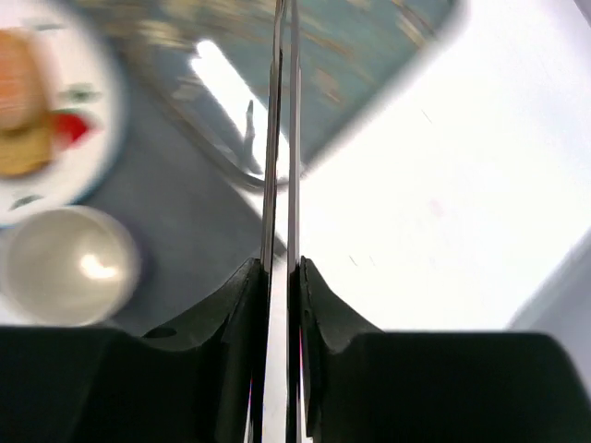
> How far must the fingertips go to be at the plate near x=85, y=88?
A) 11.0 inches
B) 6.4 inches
A
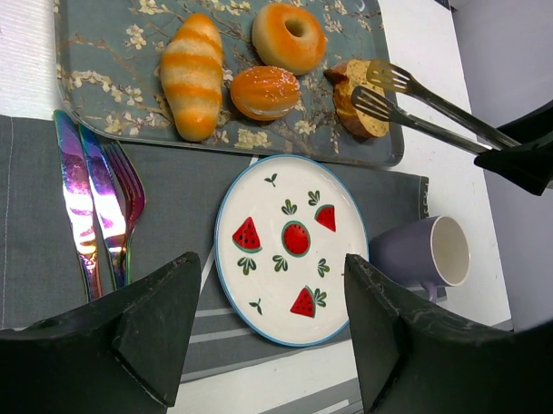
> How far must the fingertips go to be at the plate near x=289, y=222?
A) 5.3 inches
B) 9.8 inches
B
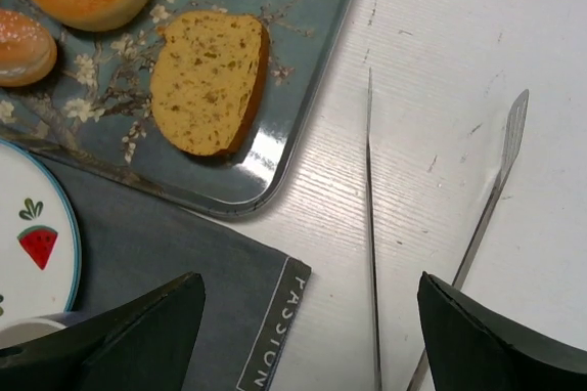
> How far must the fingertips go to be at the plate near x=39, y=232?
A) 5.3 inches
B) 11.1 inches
B
